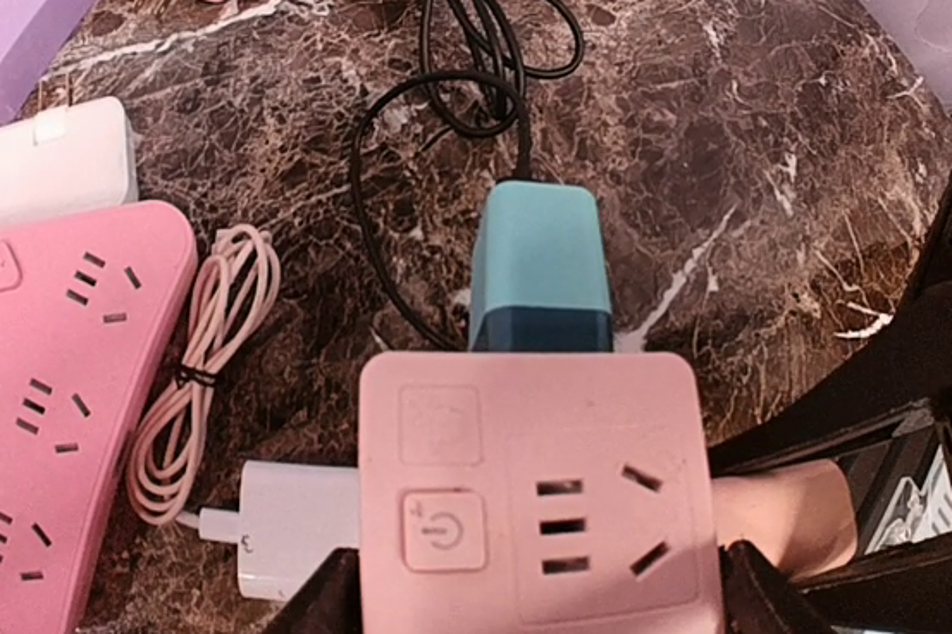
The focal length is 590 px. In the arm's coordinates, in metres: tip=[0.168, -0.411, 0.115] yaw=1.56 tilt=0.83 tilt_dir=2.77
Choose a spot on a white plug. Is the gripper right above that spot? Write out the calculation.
White plug: at (300, 510)
Where the gripper would land: (549, 581)
Error right in the picture: about -0.045 m
Error up in the picture: about 0.007 m
Picture right, in the arm's axes = (cos(yaw), sin(yaw)) = (cos(1.56), sin(1.56)) = (0.011, 1.000)
Picture up, in the arm's axes = (-sin(yaw), cos(yaw)) = (-1.000, 0.011)
Move = error right * picture right + error up * picture up = -0.045 * (0.011, 1.000) + 0.007 * (-1.000, 0.011) = (-0.007, -0.045) m
New position = tip + move = (0.168, -0.411) + (-0.007, -0.045) = (0.161, -0.456) m
Length of the move = sqrt((-0.007)^2 + (-0.045)^2) = 0.046 m
Lined up (within 0.02 m)? 0.046 >= 0.02, so no
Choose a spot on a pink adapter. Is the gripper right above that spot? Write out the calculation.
Pink adapter: at (537, 524)
Where the gripper would land: (549, 581)
Error right in the picture: about -0.006 m
Error up in the picture: about 0.011 m
Picture right, in the arm's axes = (cos(yaw), sin(yaw)) = (cos(1.56), sin(1.56)) = (0.011, 1.000)
Picture up, in the arm's axes = (-sin(yaw), cos(yaw)) = (-1.000, 0.011)
Move = error right * picture right + error up * picture up = -0.006 * (0.011, 1.000) + 0.011 * (-1.000, 0.011) = (-0.011, -0.006) m
New position = tip + move = (0.168, -0.411) + (-0.011, -0.006) = (0.157, -0.417) m
Length of the move = sqrt((-0.011)^2 + (-0.006)^2) = 0.013 m
Lined up (within 0.02 m)? 0.013 < 0.02, so yes
